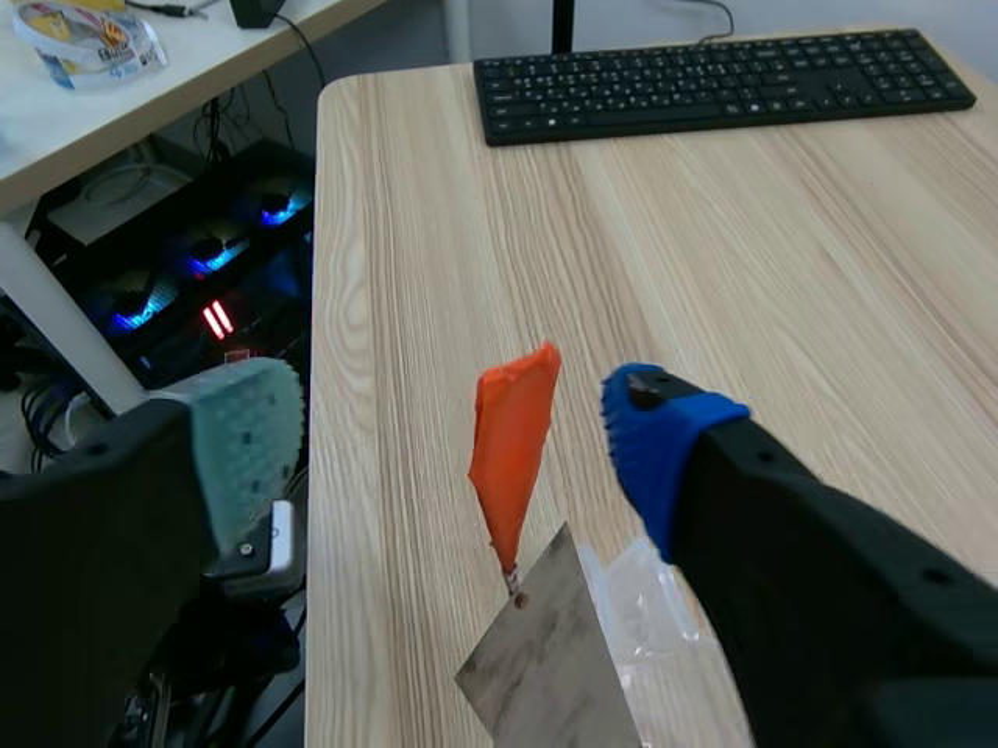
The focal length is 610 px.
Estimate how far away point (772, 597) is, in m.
0.085
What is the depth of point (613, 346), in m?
0.359
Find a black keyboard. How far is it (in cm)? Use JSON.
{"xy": [719, 86], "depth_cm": 51.4}
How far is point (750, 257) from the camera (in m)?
0.402
